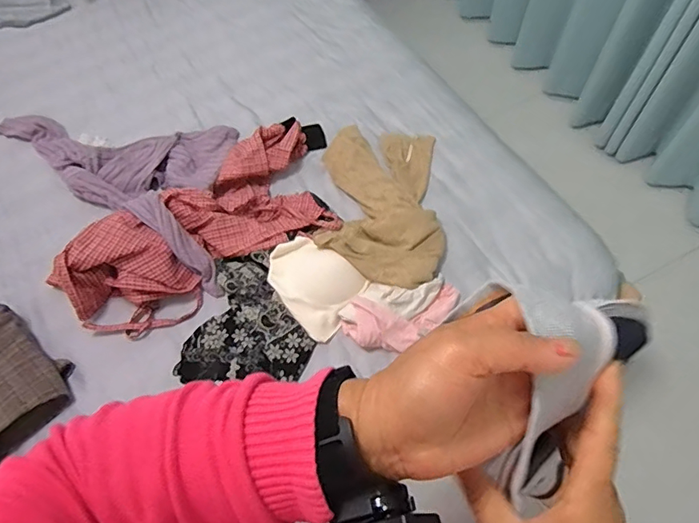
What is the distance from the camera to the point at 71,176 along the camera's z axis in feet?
3.52

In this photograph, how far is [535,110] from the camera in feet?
5.97

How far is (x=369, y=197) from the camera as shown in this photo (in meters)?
1.03

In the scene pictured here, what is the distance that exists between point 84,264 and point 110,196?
0.764 ft

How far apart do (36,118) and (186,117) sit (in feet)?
1.29

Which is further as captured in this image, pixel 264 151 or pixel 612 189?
pixel 612 189

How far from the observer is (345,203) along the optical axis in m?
1.04

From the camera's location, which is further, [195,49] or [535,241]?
[195,49]

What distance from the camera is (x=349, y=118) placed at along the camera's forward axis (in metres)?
1.20

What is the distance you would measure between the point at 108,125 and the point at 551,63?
1488mm

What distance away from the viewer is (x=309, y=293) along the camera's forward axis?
3.023 feet

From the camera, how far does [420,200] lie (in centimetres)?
102.7

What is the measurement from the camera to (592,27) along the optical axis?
1.57 meters

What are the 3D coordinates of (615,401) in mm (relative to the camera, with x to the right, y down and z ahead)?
(140, 74, 270)

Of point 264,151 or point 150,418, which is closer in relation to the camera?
point 150,418

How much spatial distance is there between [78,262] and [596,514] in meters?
0.89

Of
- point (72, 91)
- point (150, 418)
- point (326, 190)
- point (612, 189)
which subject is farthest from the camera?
point (612, 189)

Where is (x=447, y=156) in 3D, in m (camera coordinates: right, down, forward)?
(0.215, -0.231, 1.097)

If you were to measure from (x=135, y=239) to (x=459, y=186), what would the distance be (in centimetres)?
65.2

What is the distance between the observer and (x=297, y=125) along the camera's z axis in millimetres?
1120

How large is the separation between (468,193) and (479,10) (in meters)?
1.29

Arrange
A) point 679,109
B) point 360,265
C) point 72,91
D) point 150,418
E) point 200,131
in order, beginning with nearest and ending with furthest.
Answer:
point 150,418 < point 360,265 < point 200,131 < point 72,91 < point 679,109

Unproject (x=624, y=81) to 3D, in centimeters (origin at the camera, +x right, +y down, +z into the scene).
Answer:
(84.3, -55.3, 155.7)
